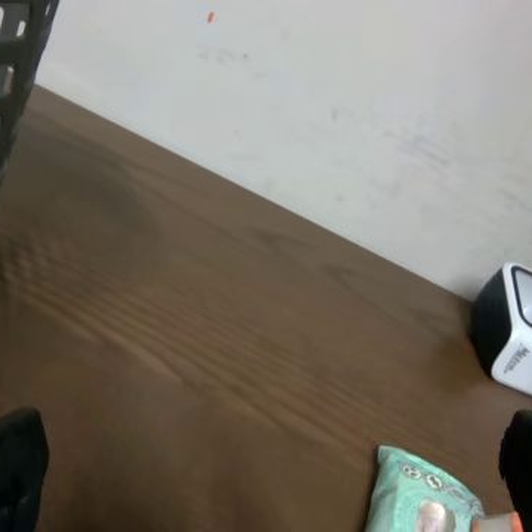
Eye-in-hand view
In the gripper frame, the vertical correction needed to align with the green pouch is 0.179 m down.
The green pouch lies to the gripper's right.
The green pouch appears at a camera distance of 0.284 m.
